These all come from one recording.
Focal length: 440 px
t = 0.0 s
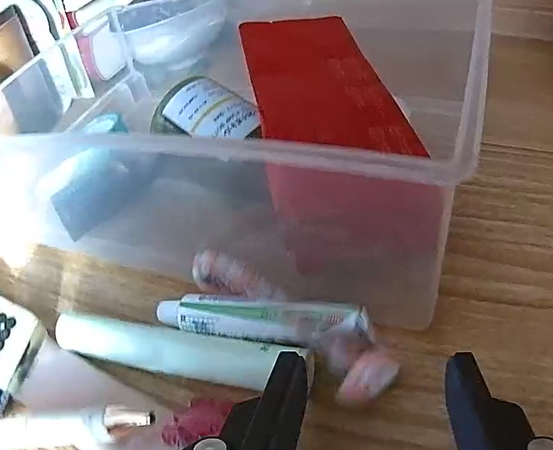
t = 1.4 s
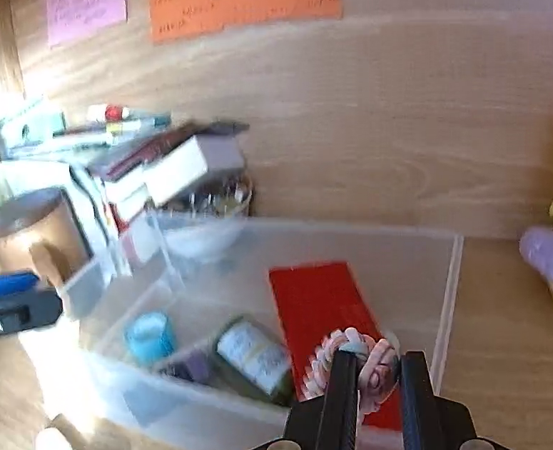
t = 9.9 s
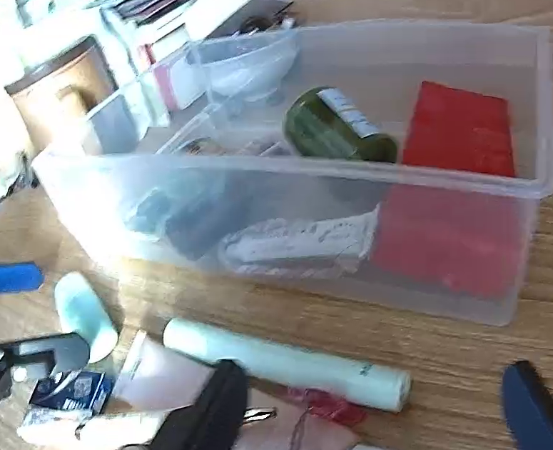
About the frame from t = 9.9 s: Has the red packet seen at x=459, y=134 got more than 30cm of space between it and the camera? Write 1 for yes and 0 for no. 0
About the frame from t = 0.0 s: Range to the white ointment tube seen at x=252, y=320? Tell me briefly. The camera is 13.7cm from the white ointment tube seen at x=252, y=320.
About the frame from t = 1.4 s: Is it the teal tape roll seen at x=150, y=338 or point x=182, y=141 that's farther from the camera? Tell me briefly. It would be point x=182, y=141.
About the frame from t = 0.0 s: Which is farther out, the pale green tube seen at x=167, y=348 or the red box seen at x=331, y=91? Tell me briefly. The red box is further.
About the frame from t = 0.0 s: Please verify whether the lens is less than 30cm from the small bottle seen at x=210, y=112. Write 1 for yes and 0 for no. 1
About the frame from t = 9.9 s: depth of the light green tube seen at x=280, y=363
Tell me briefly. Estimated at 16.1cm.
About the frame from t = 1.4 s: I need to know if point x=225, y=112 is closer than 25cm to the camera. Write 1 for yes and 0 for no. 0
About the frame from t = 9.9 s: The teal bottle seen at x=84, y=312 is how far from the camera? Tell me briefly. 22.0cm from the camera.
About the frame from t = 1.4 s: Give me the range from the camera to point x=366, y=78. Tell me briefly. The depth is 36.4cm.
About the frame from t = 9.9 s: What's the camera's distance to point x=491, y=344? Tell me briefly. Looks like 15.1cm.
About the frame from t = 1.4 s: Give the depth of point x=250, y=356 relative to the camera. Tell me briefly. Depth: 24.0cm.
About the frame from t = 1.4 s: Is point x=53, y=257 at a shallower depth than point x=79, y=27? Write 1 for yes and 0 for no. 1
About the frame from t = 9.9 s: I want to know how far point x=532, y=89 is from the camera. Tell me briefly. Roughly 22.0cm from the viewpoint.
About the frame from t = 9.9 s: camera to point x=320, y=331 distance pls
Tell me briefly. 18.3cm from the camera.
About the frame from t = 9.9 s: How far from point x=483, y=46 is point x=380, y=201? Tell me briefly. Estimated: 15.3cm.
